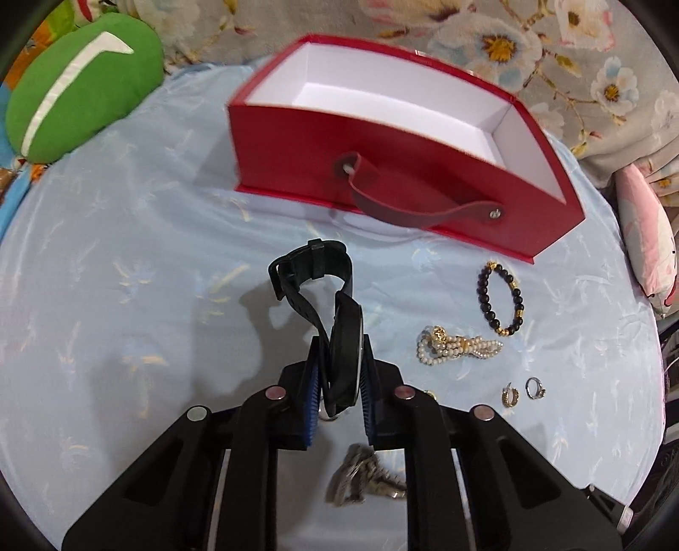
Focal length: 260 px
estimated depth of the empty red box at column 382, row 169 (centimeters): 17.8
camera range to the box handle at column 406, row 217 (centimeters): 17.1
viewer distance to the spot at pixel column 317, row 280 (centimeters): 18.8
